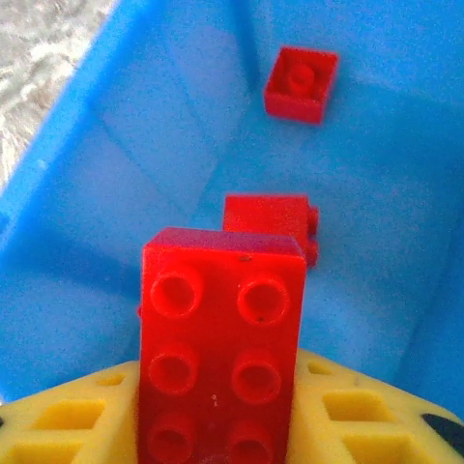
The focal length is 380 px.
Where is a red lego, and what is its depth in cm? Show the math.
Location: (221, 333)
Opposite edges: (141, 345), (296, 350)
Span in the image = sqrt((296 - 141)**2 + (350 - 345)**2) = 155 px
Actual span ~ 3.0 cm
Depth = focal length * actual span / span in the image = 380 * 3.0 / 155 = 7.4 cm
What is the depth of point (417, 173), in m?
0.192
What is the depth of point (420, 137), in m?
0.196
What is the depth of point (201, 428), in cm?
7.6
